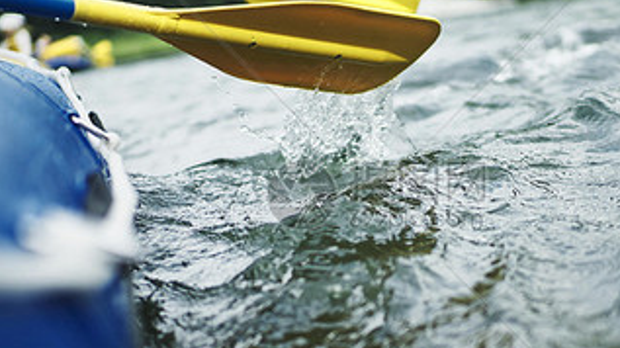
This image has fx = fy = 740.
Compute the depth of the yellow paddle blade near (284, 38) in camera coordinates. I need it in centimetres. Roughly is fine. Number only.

111

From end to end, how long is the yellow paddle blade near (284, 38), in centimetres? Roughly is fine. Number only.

53

